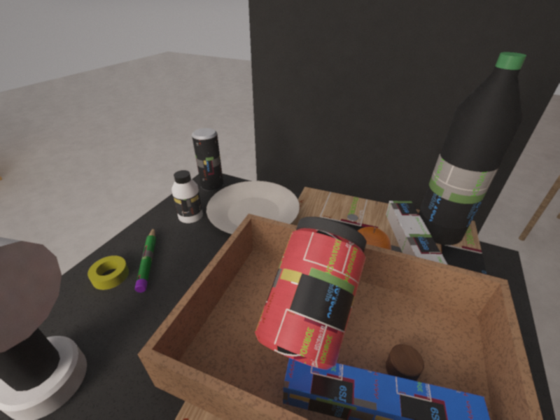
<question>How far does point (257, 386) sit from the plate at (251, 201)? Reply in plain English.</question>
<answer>Between the plate at (251, 201) and point (257, 386), the distance is 378 mm.</answer>
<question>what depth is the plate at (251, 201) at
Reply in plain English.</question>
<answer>Measured from the camera, the plate at (251, 201) is 660 mm away.</answer>
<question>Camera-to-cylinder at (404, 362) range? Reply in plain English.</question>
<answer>The camera sees the cylinder at (404, 362) at a depth of 357 mm.</answer>
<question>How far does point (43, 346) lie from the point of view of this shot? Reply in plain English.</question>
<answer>The range from the camera to point (43, 346) is 327 mm.</answer>
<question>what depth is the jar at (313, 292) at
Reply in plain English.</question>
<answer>The estimated depth of the jar at (313, 292) from the camera is 293 mm.</answer>
